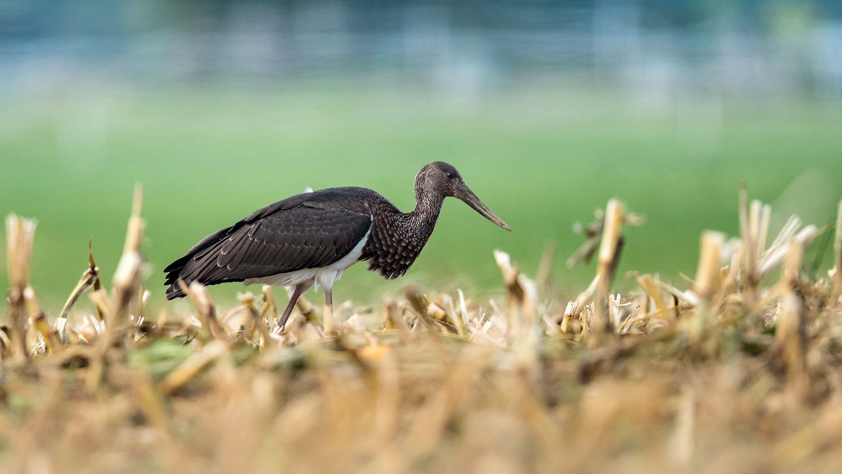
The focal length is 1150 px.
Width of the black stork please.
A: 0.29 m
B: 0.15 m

A

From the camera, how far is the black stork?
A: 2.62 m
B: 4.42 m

A

